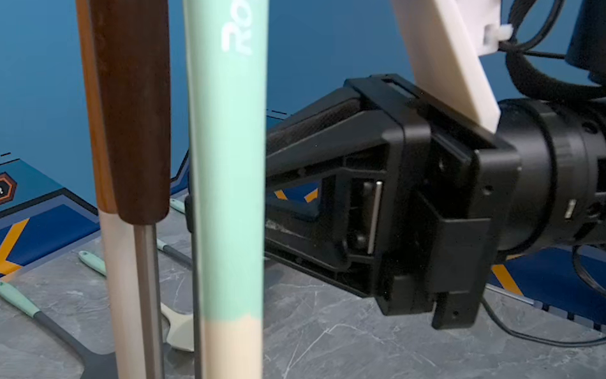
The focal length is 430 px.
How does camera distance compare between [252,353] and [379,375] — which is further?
[379,375]

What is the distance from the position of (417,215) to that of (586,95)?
0.088 m

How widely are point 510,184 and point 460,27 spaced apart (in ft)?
0.155

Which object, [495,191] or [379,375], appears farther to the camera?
[379,375]

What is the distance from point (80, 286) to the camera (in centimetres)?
55.4

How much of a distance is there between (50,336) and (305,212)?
0.448m

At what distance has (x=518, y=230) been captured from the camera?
175 mm

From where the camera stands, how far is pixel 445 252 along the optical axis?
0.146 metres

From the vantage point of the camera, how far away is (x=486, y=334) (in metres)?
0.559

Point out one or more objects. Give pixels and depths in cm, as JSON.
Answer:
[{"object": "spatula", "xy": [224, 116], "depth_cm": 6.4}]

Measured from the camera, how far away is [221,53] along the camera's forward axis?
0.206 ft

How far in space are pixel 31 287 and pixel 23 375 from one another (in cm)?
16.3

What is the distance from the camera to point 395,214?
0.156 metres

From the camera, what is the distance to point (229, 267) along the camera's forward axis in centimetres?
6.7

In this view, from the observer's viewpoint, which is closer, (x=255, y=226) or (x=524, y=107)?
(x=255, y=226)

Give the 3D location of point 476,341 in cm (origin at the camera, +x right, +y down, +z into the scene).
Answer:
(20.4, 17.5, 54.4)

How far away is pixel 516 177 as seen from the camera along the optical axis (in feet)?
0.463

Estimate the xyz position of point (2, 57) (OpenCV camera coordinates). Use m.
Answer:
(-0.403, -0.166, 0.534)
